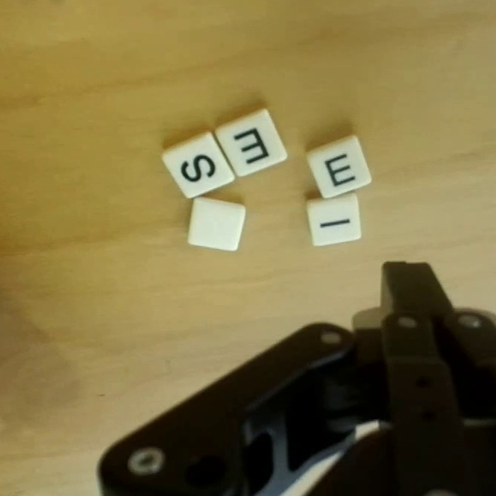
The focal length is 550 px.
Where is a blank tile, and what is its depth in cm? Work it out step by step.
Position in the image: (217, 223)
Edge pixels: (190, 219), (242, 229)
Span in the image = √((242 − 190)² + (229 − 219)²) = 53 px
Physical span ≈ 1.9 cm
Distance from the camera = focal length × physical span / span in the image = 550 × 1.9 / 53 = 19.7 cm
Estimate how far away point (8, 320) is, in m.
0.220
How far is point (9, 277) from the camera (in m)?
0.208
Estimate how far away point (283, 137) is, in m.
0.186
